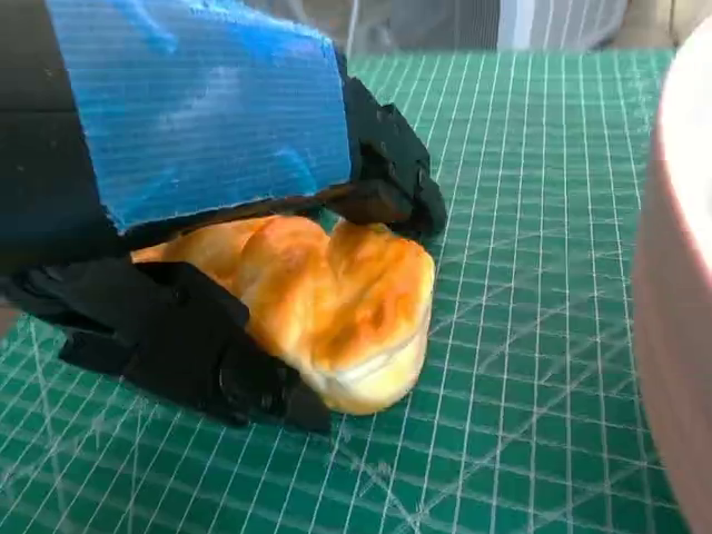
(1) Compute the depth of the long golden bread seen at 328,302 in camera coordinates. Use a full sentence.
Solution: In this image, the depth of the long golden bread seen at 328,302 is roughly 0.130 metres.
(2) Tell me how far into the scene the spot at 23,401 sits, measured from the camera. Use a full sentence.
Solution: From the look of it, the spot at 23,401 is 0.162 metres from the camera.
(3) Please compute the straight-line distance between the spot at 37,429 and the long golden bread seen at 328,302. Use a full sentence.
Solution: Between the spot at 37,429 and the long golden bread seen at 328,302, the distance is 0.118 metres.
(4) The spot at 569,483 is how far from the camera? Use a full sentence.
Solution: The distance from the camera to the spot at 569,483 is 0.118 metres.
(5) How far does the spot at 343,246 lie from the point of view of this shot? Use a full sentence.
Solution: The spot at 343,246 has a depth from the camera of 0.127 metres.
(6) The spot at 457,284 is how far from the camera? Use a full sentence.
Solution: Relative to the camera, the spot at 457,284 sits at a depth of 0.166 metres.
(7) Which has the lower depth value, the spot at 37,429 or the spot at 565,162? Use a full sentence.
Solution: Between the spot at 37,429 and the spot at 565,162, the one closer to the camera is the spot at 37,429.
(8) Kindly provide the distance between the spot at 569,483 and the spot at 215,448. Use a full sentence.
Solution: Between the spot at 569,483 and the spot at 215,448, the distance is 0.105 metres.
